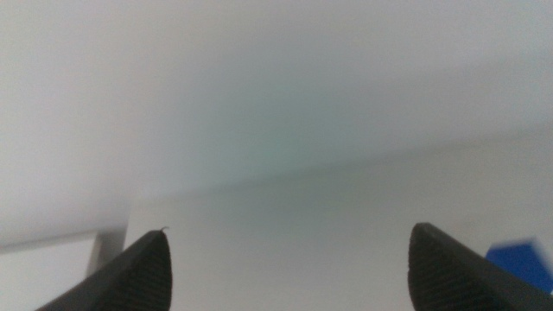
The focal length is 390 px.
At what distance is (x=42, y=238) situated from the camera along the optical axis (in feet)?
2.496

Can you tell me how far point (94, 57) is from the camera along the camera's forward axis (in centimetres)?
55.9

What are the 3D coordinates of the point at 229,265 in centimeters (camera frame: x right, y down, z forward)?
(-8.3, 17.5, 63.3)

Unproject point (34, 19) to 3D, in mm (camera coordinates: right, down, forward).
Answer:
(-323, -182, 514)

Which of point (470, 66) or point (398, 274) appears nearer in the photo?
point (398, 274)

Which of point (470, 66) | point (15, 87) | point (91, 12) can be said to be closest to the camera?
point (91, 12)

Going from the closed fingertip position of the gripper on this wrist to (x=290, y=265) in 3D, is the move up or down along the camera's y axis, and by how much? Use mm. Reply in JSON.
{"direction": "down", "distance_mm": 143}

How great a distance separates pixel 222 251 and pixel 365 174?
308 mm

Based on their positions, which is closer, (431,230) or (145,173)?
(431,230)

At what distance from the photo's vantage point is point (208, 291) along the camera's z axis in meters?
0.601

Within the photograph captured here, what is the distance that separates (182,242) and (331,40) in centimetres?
41.9

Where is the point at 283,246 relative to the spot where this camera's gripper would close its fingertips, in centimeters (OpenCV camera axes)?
(0.1, 12.0, 53.1)

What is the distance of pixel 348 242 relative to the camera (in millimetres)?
644

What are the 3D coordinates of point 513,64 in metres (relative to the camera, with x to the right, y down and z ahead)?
(0.411, -0.165, 0.694)

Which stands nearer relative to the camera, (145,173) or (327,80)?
(327,80)

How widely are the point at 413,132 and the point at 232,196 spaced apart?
36.8cm

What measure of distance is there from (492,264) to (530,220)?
662 millimetres

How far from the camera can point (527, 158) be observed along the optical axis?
745 millimetres

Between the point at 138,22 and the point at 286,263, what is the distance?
0.418 meters

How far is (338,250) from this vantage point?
24.89 inches

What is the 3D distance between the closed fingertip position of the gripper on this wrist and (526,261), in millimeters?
414

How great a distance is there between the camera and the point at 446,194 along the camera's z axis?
0.699m

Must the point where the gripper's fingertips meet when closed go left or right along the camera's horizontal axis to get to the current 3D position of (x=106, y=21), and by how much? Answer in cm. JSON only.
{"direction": "left", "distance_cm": 23.9}

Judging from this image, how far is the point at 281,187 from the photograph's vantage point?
0.755 m

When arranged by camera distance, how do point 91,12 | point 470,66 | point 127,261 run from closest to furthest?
point 127,261, point 91,12, point 470,66

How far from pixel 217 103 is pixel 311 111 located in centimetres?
16.3

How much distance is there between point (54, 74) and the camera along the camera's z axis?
564 millimetres
